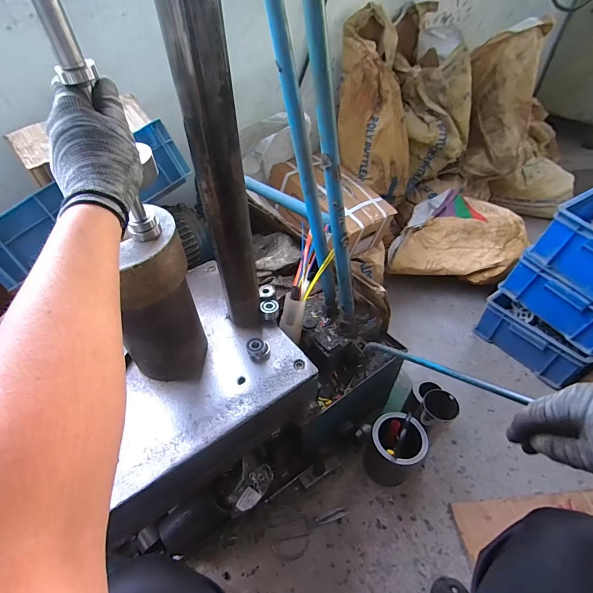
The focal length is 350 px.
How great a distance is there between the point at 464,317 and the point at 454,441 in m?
0.48

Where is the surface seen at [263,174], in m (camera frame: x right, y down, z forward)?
(-0.118, -0.406, 1.206)

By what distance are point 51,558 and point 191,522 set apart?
2.166ft

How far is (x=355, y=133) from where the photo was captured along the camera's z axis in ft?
4.10

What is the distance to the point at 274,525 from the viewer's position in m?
0.80

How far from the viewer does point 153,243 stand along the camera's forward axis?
0.43 m

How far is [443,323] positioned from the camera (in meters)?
1.25

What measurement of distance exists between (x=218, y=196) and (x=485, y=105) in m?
1.37

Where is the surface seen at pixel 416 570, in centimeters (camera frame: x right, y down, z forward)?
(26.2, 61.0, 75.0)

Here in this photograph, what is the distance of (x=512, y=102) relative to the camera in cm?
138.3

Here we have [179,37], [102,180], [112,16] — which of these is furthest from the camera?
[112,16]

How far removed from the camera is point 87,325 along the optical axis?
9.07 inches

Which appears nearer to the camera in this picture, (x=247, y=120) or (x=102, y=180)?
(x=102, y=180)

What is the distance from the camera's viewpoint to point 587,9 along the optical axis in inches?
74.96

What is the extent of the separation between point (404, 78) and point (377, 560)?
1.38 m

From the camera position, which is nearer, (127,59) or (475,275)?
(127,59)

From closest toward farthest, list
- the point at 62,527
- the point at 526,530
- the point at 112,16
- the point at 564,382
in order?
the point at 62,527
the point at 526,530
the point at 112,16
the point at 564,382

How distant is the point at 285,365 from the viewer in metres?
0.60

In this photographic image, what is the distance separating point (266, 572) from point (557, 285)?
39.60 inches

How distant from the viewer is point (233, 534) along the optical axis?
77.7 centimetres

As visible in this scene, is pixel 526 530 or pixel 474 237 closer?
pixel 526 530

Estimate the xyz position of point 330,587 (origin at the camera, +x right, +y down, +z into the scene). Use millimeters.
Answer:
(74, 639, 724)

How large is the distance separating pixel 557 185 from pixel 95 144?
185.1 cm
